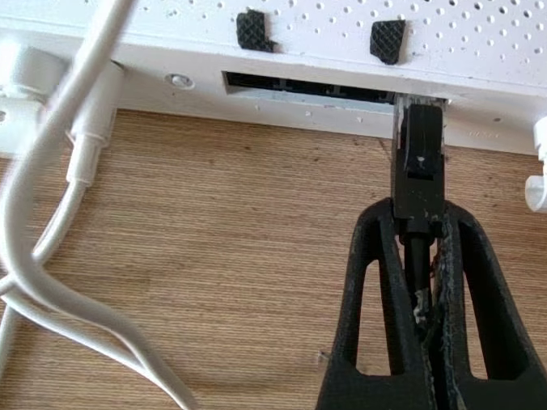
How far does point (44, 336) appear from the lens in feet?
0.468

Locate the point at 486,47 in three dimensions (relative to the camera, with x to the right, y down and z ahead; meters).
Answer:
(0.051, -0.038, 0.121)

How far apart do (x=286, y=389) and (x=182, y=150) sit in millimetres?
73

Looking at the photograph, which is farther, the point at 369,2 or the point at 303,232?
the point at 303,232

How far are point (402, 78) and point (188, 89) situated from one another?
0.181 feet

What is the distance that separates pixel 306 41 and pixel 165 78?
3.7 cm

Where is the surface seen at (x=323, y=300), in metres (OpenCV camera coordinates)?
(0.014, 0.026, 0.142)

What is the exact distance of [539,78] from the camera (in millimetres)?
118

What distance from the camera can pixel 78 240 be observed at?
150 millimetres

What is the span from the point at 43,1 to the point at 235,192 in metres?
0.061

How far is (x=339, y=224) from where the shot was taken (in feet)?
0.486

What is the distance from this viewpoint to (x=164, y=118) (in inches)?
6.29

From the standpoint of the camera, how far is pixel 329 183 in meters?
0.152

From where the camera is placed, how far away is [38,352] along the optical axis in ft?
0.464

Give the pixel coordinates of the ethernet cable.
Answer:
(417, 161)

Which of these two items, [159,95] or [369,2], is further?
[159,95]

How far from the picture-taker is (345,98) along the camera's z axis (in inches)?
5.34
